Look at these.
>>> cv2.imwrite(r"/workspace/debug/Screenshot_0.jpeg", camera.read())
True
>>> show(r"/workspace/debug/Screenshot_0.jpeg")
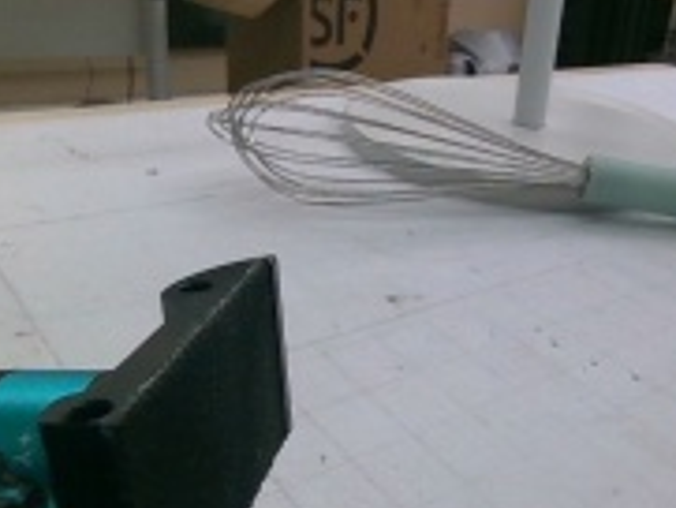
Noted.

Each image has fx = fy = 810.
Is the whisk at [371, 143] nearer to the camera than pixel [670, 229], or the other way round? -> Pixel [670, 229].
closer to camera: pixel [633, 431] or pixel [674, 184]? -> Pixel [633, 431].
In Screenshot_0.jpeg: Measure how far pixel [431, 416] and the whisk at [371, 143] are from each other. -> 216 mm.
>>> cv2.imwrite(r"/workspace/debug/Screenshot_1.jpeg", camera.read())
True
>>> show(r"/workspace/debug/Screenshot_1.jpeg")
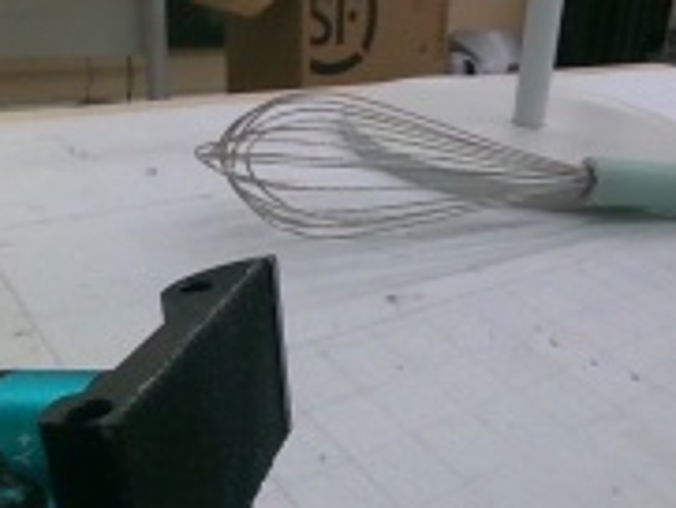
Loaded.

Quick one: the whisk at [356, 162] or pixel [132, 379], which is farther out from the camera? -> The whisk at [356, 162].
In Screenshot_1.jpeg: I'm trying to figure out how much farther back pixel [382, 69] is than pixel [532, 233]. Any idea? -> 1659 mm.
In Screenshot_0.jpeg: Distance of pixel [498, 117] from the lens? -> 473 mm.
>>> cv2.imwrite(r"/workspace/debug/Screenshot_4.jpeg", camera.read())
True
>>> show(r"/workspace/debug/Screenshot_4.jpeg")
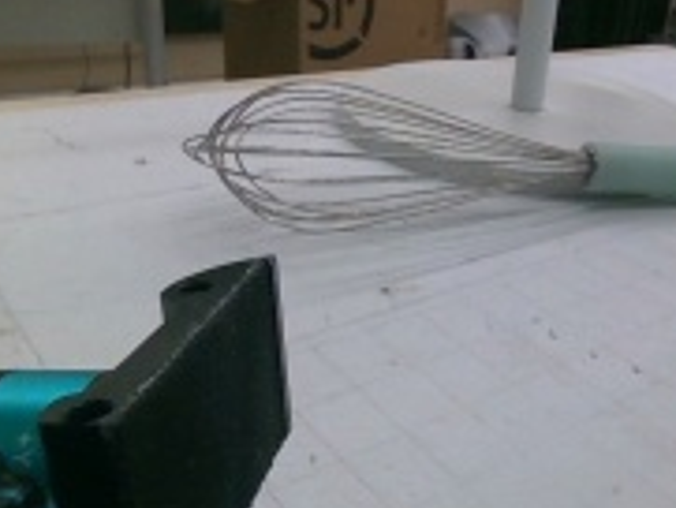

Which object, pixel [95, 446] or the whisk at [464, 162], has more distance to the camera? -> The whisk at [464, 162].
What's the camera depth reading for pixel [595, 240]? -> 326 mm.
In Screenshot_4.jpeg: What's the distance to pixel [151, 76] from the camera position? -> 2018 mm.
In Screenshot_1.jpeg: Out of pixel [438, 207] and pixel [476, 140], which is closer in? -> Pixel [438, 207].
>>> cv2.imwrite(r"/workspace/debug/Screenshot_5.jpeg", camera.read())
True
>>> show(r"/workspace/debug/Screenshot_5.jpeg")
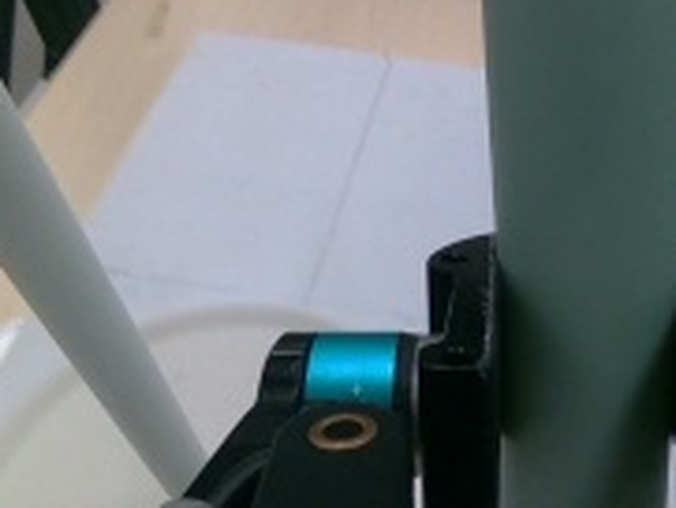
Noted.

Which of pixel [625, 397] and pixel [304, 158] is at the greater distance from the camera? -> Pixel [304, 158].
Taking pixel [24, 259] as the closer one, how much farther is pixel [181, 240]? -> 255 mm.
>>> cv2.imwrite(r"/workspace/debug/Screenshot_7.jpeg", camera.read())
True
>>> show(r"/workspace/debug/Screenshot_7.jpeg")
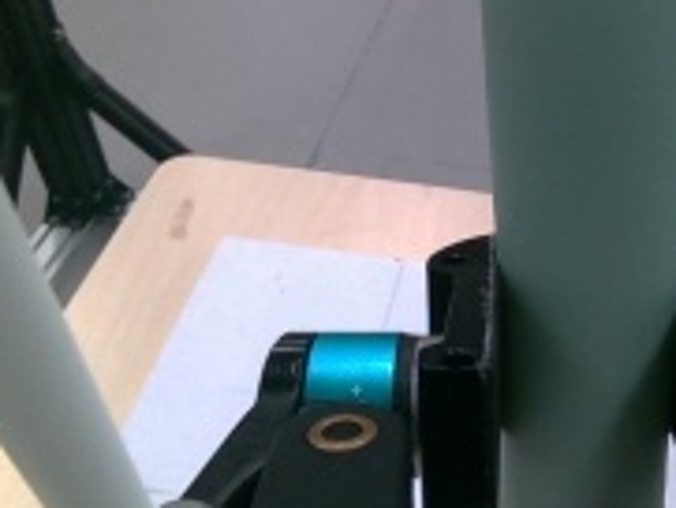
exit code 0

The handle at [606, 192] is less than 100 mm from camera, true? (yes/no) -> Yes.
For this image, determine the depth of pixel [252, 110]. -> 1783 mm.
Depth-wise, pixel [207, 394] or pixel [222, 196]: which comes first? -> Pixel [207, 394].
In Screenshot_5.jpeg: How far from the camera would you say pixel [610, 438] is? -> 91 mm.
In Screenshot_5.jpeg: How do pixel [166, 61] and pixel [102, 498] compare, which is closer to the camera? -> Pixel [102, 498].
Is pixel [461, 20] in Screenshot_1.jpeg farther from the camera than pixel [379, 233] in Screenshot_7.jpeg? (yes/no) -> Yes.
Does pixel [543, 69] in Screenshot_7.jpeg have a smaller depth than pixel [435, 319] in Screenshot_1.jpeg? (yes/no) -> Yes.
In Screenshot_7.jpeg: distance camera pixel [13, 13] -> 1286 mm.
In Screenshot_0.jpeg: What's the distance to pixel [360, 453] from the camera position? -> 216 mm.
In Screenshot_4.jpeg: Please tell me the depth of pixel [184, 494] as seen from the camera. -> 81 mm.
